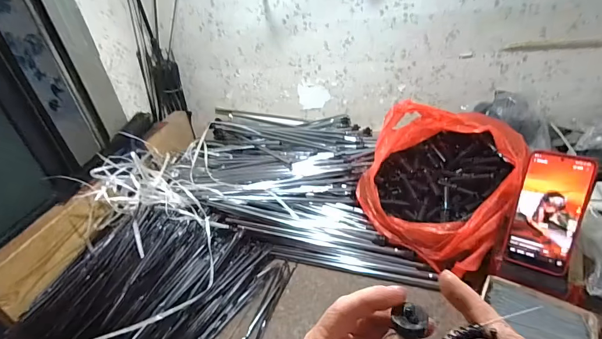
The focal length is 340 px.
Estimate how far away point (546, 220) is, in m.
0.470
